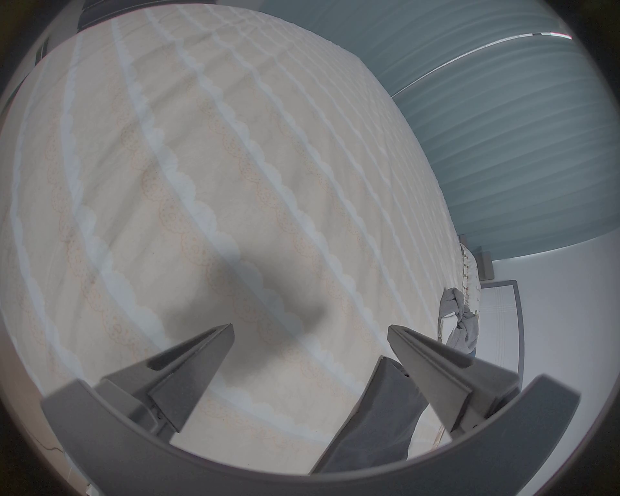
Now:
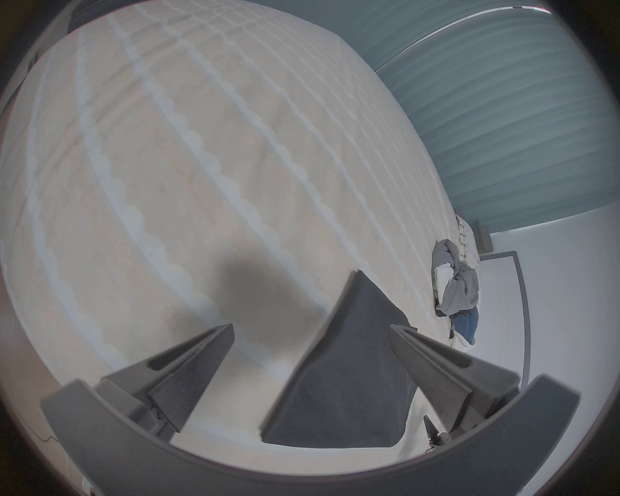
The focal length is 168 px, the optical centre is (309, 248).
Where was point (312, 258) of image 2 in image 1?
[354, 358]
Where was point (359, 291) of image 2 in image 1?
[384, 372]
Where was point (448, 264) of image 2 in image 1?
[453, 313]
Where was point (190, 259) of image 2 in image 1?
[271, 392]
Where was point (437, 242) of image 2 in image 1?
[445, 290]
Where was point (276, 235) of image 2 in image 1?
[331, 352]
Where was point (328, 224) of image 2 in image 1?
[368, 324]
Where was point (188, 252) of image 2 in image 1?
[268, 388]
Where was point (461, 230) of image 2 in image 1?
[465, 261]
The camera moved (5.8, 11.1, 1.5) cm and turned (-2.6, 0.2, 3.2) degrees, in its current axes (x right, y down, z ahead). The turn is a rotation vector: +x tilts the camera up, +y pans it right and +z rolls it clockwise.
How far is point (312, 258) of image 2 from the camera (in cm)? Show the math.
Match in image 1: (354, 358)
Lens distortion: too large to triangulate
Depth ≈ 16.8 cm
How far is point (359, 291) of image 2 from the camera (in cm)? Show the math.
Match in image 1: (384, 372)
Lens distortion: too large to triangulate
Depth ≈ 18.4 cm
